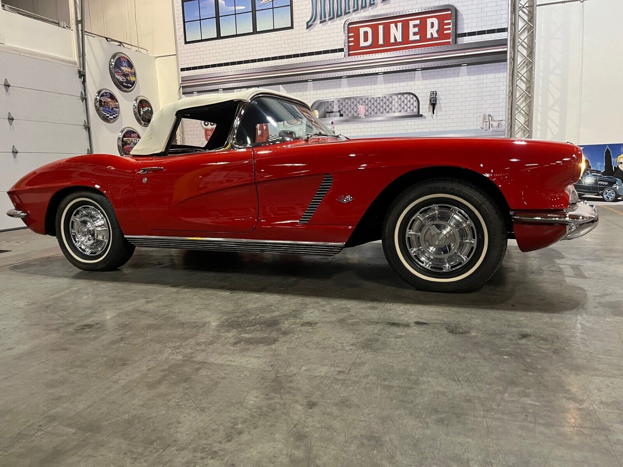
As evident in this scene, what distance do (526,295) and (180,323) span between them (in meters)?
2.09

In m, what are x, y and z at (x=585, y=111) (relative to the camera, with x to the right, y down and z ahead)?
(5.82, -2.60, 9.08)

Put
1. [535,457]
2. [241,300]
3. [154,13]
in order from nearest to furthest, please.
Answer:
[535,457] < [241,300] < [154,13]

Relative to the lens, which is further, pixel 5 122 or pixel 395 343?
pixel 5 122

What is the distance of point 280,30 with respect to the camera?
10500mm

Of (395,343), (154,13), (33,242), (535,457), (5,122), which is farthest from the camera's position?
(154,13)

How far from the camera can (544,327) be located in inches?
83.8

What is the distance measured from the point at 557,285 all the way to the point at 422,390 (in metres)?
1.82

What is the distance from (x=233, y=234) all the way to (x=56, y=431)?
1.82 metres

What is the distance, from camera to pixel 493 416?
140cm

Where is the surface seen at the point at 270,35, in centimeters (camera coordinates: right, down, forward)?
(-102, -493, 1062)

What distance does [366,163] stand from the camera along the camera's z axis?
2.65 meters

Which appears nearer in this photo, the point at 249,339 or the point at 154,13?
the point at 249,339

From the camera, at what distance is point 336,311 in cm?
249

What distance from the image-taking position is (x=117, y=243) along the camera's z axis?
11.8 ft

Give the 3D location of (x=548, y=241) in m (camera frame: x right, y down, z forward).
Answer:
(1.39, 0.05, 2.49)

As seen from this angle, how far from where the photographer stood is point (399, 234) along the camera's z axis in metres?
2.73

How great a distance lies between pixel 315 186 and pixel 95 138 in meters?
9.49

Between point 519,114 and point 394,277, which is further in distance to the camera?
point 519,114

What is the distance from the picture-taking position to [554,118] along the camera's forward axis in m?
9.27

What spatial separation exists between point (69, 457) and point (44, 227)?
10.4 ft

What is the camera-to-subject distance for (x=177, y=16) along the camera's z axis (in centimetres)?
1120

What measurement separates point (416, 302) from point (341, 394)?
115cm
